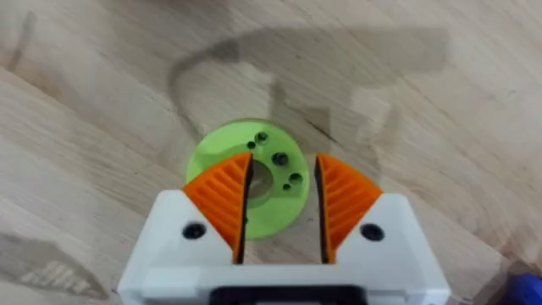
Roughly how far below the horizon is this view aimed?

about 76 deg

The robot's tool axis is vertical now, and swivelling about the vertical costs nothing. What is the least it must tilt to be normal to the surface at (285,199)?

about 1 deg

